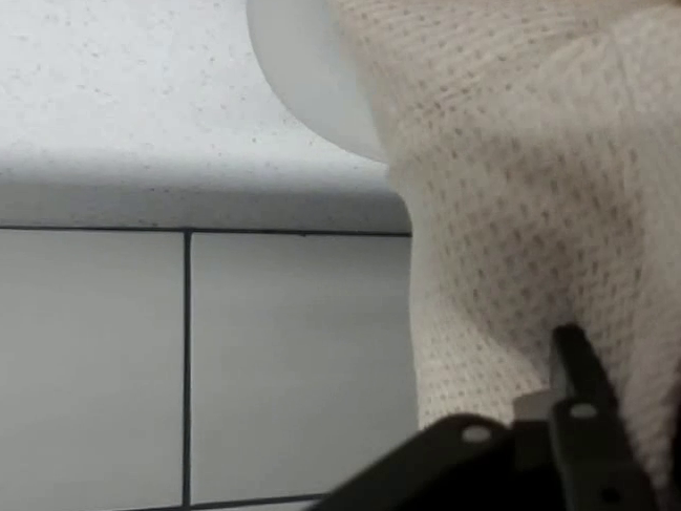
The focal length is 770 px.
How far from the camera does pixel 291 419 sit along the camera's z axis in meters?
0.517

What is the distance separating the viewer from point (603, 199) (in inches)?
5.47

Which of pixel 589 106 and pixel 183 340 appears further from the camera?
pixel 183 340

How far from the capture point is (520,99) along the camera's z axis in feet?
0.466

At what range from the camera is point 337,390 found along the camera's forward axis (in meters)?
0.531

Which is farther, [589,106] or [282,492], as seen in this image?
[282,492]

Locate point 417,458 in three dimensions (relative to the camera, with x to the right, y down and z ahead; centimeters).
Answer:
(1.1, 3.0, 11.0)

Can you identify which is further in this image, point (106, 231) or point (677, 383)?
point (106, 231)

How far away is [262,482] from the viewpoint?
1.618 ft

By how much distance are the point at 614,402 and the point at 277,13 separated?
233 mm

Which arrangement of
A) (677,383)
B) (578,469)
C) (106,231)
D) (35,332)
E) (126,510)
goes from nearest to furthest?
(578,469)
(677,383)
(126,510)
(35,332)
(106,231)

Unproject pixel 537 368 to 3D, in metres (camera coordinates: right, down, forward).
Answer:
(0.041, 0.024, 0.154)

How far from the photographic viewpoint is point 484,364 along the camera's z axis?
0.161m

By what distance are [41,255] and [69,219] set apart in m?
0.030

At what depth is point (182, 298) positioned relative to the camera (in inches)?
21.74

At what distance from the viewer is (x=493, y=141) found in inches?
5.78

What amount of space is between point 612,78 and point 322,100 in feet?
0.741

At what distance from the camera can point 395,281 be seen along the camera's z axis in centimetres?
58.3

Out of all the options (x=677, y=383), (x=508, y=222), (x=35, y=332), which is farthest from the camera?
(x=35, y=332)

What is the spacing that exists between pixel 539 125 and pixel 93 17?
33.4cm

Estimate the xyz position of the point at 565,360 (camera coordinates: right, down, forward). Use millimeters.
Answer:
(41, 19, 135)

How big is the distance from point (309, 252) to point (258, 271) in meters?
0.040
